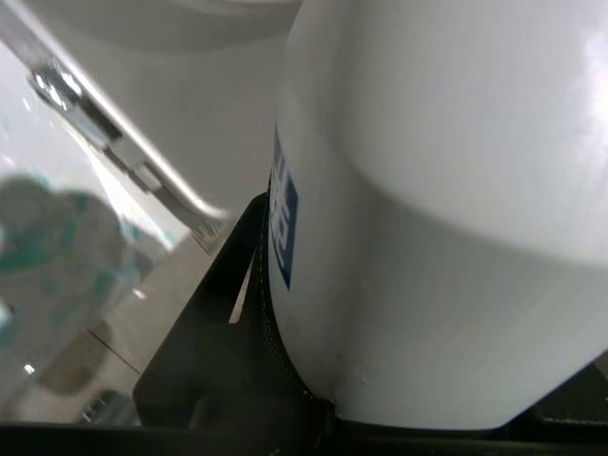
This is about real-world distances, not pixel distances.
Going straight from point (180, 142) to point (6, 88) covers 113 mm.
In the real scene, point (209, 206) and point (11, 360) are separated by 148 mm, point to point.
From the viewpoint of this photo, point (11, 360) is 247 mm away.
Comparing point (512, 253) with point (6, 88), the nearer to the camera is point (512, 253).
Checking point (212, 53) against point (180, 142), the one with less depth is point (212, 53).
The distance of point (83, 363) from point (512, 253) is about 295 mm.
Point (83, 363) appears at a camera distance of 272 mm.
